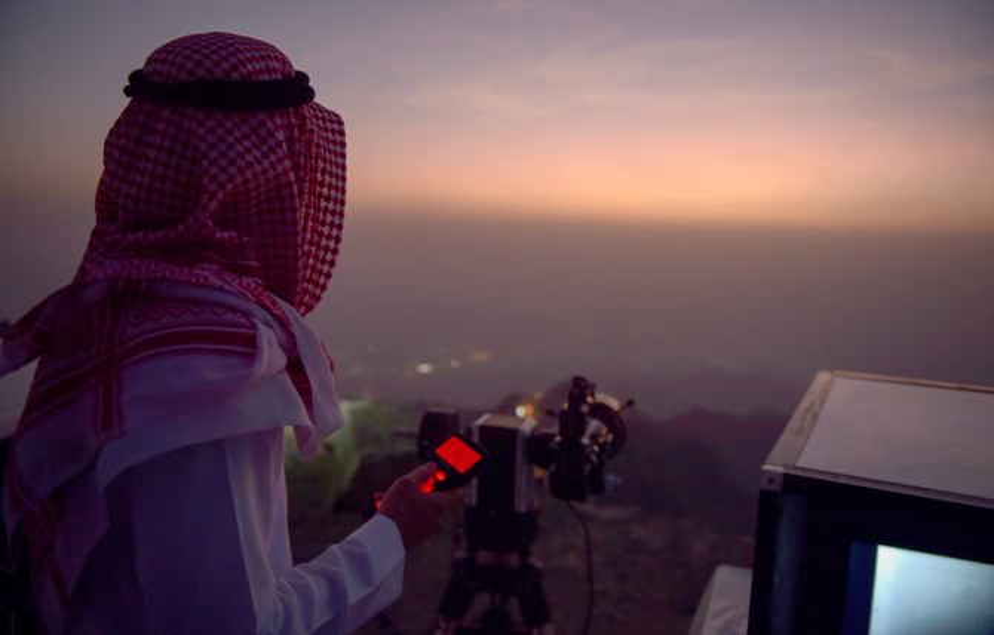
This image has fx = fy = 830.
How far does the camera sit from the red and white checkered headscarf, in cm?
89.8 cm
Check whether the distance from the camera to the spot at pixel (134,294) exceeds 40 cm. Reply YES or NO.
YES
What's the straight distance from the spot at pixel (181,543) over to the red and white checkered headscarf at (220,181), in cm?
37.7 cm
